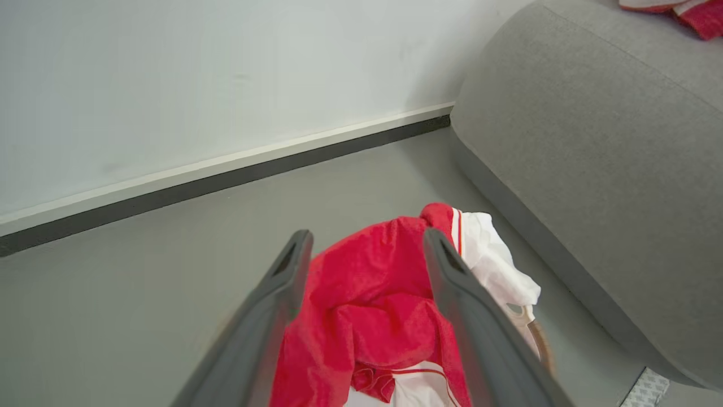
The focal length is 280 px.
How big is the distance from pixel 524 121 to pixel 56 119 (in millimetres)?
626

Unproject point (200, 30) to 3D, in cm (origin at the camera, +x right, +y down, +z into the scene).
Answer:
(-19.5, -22.6, 32.3)

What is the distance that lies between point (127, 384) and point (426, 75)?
0.70 meters

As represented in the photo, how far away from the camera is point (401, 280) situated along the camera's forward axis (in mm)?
323

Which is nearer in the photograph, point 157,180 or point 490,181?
point 157,180

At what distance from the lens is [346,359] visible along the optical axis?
0.25 metres

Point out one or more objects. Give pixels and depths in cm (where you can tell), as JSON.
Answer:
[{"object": "clothing", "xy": [367, 294], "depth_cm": 31.1}, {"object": "brown basket", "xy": [541, 342]}]

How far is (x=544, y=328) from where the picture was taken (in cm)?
44.3

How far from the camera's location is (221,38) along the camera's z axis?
34.1cm

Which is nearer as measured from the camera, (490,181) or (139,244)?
(139,244)

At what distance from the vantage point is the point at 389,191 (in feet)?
1.88

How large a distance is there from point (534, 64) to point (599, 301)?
365mm

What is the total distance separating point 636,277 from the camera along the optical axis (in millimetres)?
335

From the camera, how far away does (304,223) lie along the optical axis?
50.0 cm

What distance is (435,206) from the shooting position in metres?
0.31

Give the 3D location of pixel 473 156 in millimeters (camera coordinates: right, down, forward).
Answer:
(213, -113, 522)

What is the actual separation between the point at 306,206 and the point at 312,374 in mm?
333
